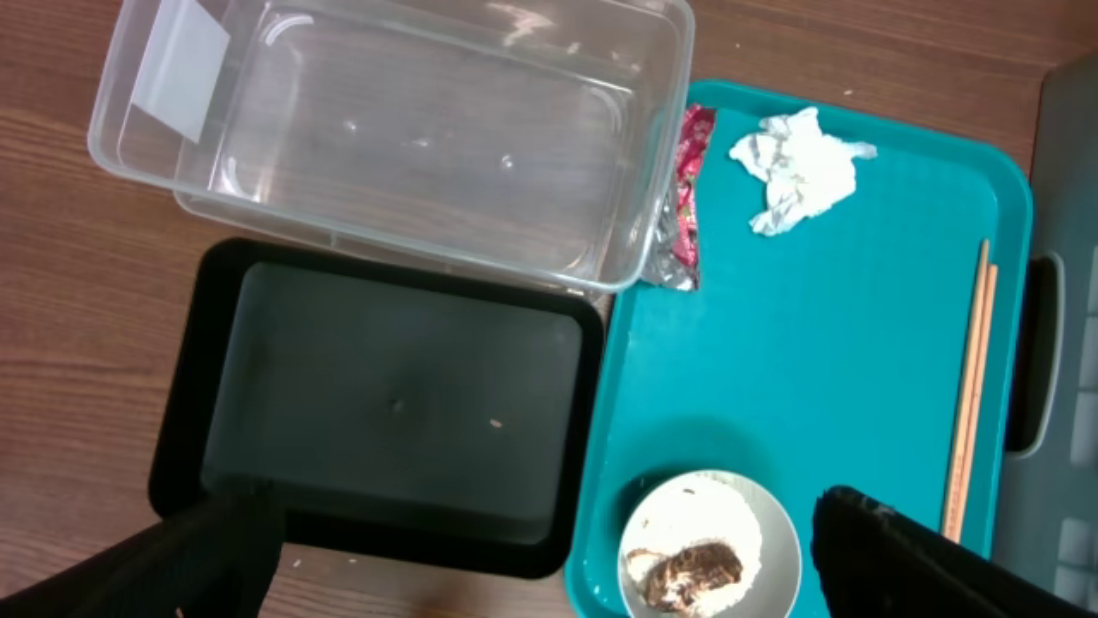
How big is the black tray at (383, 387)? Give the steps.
Real size: about 27.7 cm
Edges: (175, 374), (586, 446)
Size in pixels = sqrt((586 - 175)^2 + (446 - 374)^2) = 417 px
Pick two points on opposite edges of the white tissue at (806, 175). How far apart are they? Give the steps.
Real size: about 7.7 cm
Edges: (777, 116), (824, 210)
Size in pixels = sqrt((824 - 777)^2 + (210 - 116)^2) = 105 px
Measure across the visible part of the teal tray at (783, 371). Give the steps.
Real size: about 30.6 cm
Edges: (610, 341), (1005, 412)
Size in pixels = sqrt((1005 - 610)^2 + (412 - 341)^2) = 401 px
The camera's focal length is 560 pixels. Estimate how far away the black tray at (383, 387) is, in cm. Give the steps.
Distance = focal length * real size / size in pixels = 560 * 27.7 / 417 = 37.2 cm
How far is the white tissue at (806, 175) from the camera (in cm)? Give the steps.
Distance = focal length * real size / size in pixels = 560 * 7.7 / 105 = 41.1 cm
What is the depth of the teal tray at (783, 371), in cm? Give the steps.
Distance = focal length * real size / size in pixels = 560 * 30.6 / 401 = 42.7 cm
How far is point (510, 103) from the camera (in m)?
0.420
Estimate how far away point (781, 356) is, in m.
0.419
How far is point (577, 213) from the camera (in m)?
0.418
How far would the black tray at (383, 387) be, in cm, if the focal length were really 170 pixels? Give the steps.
Distance = focal length * real size / size in pixels = 170 * 27.7 / 417 = 11.3 cm
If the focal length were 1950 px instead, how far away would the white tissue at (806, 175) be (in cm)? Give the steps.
Distance = focal length * real size / size in pixels = 1950 * 7.7 / 105 = 143.0 cm
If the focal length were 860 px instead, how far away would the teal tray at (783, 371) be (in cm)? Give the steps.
Distance = focal length * real size / size in pixels = 860 * 30.6 / 401 = 65.6 cm
